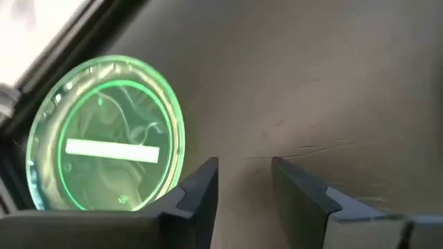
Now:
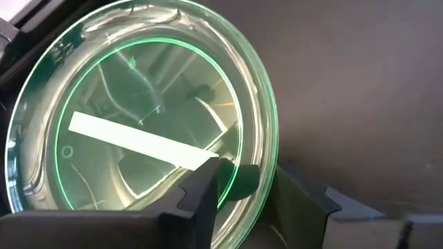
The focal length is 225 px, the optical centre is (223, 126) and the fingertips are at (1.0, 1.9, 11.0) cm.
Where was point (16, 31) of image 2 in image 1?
[19, 93]
